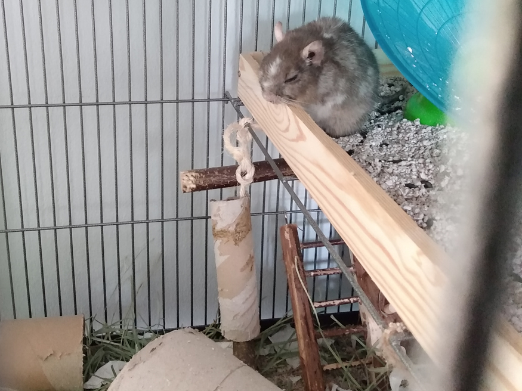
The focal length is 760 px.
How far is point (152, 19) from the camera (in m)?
0.875
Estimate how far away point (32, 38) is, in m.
0.857
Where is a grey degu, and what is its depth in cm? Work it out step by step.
Position in the image: (323, 74)
Opposite edges: (274, 36), (372, 108)
Size in pixels = sqrt((372 - 274)^2 + (108 - 36)^2) = 122 px
True size ≈ 11.5 cm
Distance = focal length * true size / size in pixels = 760 * 11.5 / 122 = 71.6 cm
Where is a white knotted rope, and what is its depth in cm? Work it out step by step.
Position in the image: (240, 151)
Opposite edges: (237, 121), (244, 195)
Size in pixels = sqrt((244 - 237)^2 + (195 - 121)^2) = 74 px
True size ≈ 7.6 cm
Distance = focal length * true size / size in pixels = 760 * 7.6 / 74 = 78.1 cm
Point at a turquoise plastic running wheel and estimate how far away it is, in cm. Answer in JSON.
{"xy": [420, 2], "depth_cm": 73.7}
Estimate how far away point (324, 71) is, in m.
0.722
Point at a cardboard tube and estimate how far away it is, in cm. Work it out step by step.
Position in the image: (235, 267)
Opposite edges: (229, 199), (242, 339)
Size in pixels = sqrt((242 - 229)^2 + (339 - 199)^2) = 141 px
True size ≈ 15.0 cm
Distance = focal length * true size / size in pixels = 760 * 15.0 / 141 = 80.9 cm
